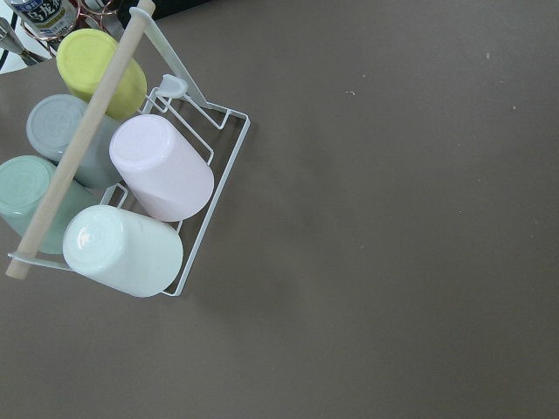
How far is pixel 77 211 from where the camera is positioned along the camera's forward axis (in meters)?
0.372

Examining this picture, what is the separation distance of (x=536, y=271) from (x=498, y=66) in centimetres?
24.0

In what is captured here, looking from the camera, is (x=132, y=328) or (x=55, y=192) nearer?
(x=55, y=192)

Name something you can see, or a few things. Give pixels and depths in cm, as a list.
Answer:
- cup rack [106, 195]: 49.2 cm

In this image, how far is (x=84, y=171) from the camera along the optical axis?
37.5 cm

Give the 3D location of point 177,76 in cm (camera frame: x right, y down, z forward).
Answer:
(-10.9, -14.5, 43.3)

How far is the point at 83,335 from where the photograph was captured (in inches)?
18.29

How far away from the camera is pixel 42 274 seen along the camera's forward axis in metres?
0.487

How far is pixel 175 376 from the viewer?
0.442m

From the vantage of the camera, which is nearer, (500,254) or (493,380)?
(493,380)

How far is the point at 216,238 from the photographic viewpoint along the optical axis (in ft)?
1.547

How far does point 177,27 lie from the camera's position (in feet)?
1.786

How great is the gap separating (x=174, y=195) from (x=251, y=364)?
204mm

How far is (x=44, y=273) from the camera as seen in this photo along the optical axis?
0.487 m

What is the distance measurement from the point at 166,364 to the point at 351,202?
0.897 ft

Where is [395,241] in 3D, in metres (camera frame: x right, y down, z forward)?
(0.127, 0.032, 0.447)

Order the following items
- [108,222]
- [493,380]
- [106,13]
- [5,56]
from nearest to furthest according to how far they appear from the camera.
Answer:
[108,222] < [493,380] < [106,13] < [5,56]

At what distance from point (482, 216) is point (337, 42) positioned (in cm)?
27.2
